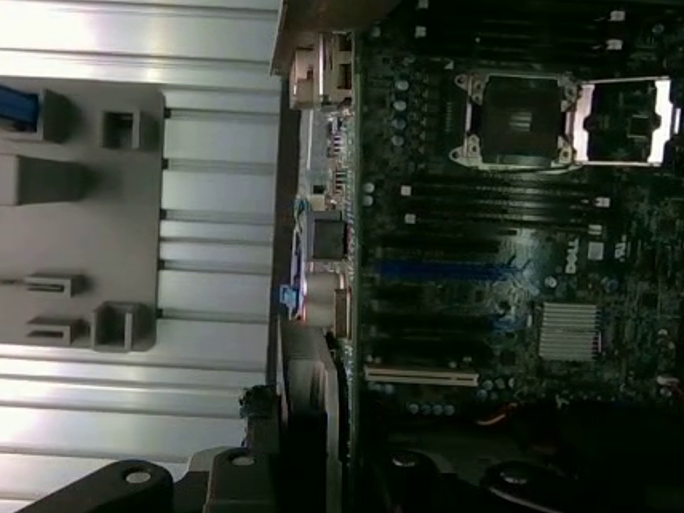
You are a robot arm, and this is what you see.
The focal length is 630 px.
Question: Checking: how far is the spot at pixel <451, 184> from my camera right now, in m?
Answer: about 0.487 m

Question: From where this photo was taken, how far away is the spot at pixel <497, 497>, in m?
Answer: about 0.102 m

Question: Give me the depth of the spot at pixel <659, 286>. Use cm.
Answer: about 51.6 cm

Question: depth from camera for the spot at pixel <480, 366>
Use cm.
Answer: about 50.7 cm

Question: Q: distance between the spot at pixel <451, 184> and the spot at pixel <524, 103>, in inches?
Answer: about 3.2 in

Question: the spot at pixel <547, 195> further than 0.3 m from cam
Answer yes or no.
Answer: yes

